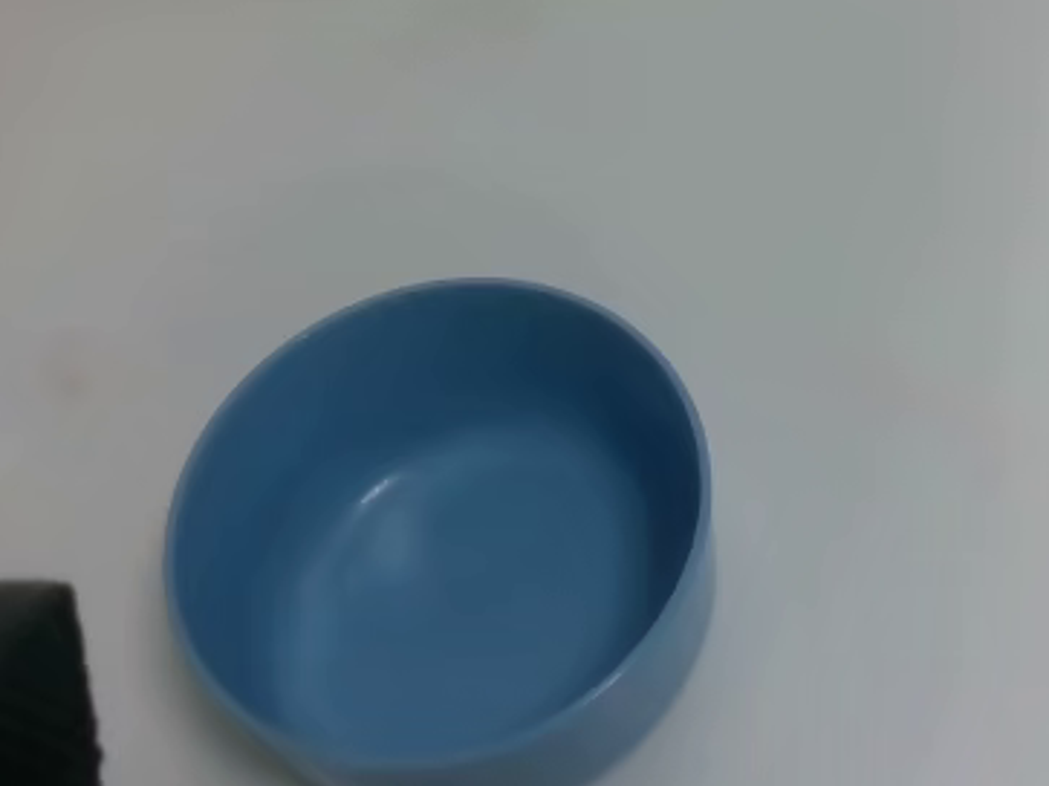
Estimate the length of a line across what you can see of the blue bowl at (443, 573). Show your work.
Real size ≈ 11.4 cm
Edge pixels: (268, 358), (642, 732)
Size in the image = √((642 − 268)² + (732 − 358)²) = 529 px
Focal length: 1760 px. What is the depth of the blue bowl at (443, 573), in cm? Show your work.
Distance = focal length × real size / size in the image = 1760 × 11.4 / 529 = 37.9 cm
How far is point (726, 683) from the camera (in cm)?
38.7
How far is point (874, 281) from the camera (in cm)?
45.0
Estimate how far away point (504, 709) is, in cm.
38.3
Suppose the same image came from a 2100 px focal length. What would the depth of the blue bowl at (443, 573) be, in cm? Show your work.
Distance = focal length × real size / size in the image = 2100 × 11.4 / 529 = 45.3 cm
